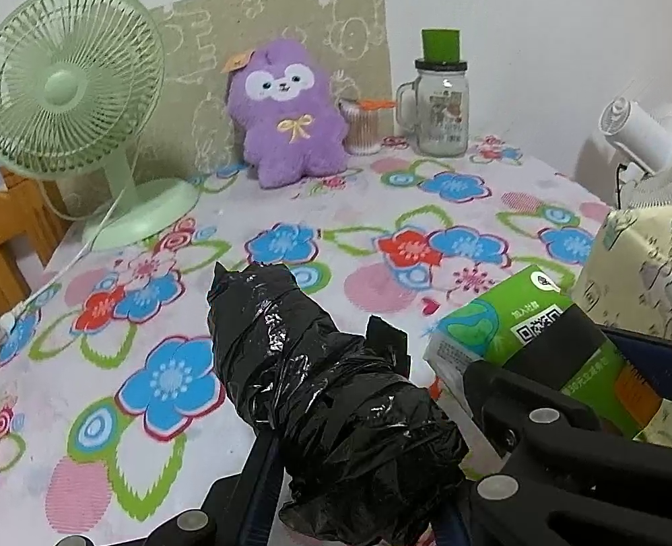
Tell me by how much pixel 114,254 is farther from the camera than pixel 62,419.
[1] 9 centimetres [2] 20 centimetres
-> 2
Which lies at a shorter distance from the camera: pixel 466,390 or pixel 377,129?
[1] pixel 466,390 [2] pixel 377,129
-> 1
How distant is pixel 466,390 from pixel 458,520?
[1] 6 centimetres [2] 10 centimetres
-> 1
